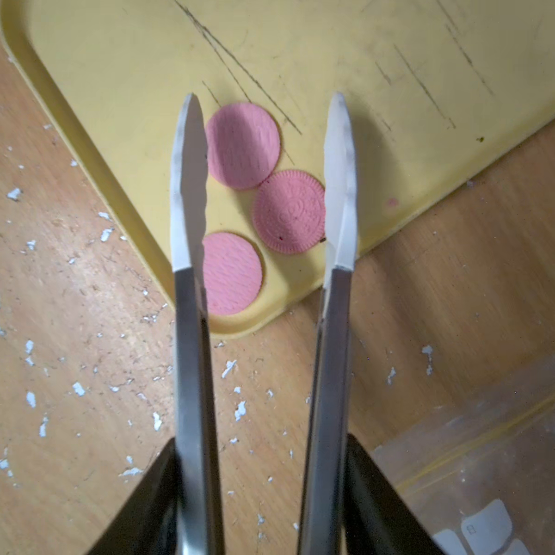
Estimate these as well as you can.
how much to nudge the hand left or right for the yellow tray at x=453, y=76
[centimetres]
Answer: 10.7 right
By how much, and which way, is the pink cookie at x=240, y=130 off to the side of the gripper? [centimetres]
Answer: 0.9 left
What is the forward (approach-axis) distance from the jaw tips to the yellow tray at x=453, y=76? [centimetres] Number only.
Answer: 13.6
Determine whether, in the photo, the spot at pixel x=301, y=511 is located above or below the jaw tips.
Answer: below
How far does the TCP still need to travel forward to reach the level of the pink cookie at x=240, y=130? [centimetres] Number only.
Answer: 12.3
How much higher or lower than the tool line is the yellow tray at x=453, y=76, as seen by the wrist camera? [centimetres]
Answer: 10.3 up
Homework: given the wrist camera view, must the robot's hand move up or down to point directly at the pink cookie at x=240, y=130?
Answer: up
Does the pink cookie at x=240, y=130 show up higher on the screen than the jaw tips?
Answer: yes
